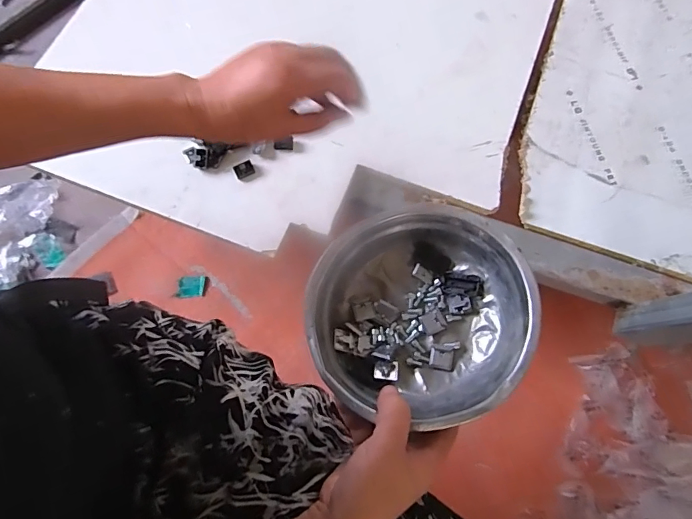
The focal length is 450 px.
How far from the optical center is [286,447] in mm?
381

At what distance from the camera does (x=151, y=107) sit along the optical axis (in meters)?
0.35

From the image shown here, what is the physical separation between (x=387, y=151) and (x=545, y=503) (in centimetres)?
60.8

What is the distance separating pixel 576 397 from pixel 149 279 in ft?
2.69

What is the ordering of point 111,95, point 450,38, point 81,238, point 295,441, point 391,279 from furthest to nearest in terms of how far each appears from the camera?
point 81,238 → point 450,38 → point 391,279 → point 295,441 → point 111,95

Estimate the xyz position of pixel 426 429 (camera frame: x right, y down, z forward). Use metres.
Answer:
(0.060, 0.126, 0.333)

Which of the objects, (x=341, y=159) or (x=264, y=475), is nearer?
(x=264, y=475)

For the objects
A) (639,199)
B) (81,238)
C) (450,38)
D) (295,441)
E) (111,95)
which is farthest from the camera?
(81,238)

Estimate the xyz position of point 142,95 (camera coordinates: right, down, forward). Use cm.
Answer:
(-15.4, -12.5, 35.0)

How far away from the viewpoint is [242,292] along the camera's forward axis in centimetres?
86.6

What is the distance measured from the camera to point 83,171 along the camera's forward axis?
669 millimetres

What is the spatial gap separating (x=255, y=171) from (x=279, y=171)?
0.112 ft

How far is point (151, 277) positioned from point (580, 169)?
2.554 feet

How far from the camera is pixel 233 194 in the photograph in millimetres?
655

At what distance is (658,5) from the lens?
75.0 centimetres

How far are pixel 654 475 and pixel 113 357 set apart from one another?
78.8cm

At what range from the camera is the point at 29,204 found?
3.025 ft

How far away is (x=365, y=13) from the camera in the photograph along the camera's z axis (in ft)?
2.47

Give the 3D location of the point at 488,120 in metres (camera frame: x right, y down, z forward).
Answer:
(0.219, -0.212, 0.681)

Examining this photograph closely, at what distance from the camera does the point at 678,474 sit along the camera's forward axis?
0.68 metres

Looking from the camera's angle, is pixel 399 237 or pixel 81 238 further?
pixel 81 238

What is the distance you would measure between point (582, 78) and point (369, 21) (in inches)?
14.15

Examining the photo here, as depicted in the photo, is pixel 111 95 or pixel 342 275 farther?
pixel 342 275
